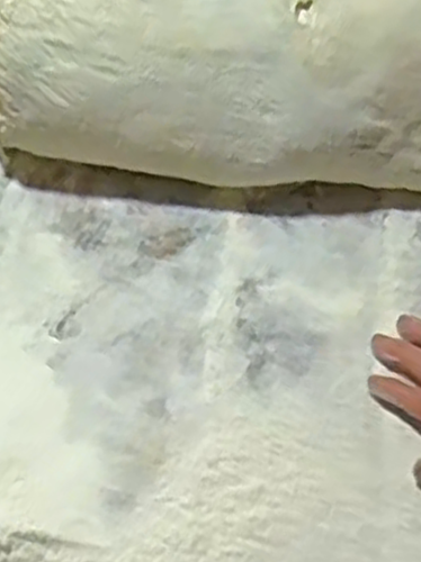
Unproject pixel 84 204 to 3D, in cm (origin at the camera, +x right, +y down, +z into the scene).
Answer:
(-9.3, -5.9, 65.9)

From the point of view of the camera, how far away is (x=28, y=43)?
1.847 feet

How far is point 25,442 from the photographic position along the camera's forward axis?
57.4 cm

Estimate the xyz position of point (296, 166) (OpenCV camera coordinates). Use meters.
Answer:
(0.061, -0.080, 0.599)

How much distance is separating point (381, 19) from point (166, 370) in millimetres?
275

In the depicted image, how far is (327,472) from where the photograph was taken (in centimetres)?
55.9

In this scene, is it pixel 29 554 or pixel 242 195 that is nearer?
pixel 29 554

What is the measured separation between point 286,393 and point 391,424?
72 millimetres

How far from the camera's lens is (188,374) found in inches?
23.43

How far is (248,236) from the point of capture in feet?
2.08

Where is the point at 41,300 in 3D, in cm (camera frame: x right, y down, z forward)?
(-11.8, 1.2, 62.9)

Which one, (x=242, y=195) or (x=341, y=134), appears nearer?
(x=341, y=134)

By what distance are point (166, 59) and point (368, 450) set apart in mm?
288

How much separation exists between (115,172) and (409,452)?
29.3 centimetres

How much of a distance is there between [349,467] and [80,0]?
34.8 cm

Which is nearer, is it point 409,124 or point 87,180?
point 409,124

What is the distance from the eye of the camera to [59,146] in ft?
2.03

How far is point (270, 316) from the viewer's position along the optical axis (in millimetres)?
607

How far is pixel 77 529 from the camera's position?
55.6 cm

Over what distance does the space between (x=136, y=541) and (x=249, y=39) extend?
32.1 cm

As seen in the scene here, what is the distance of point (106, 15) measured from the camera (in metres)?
0.56
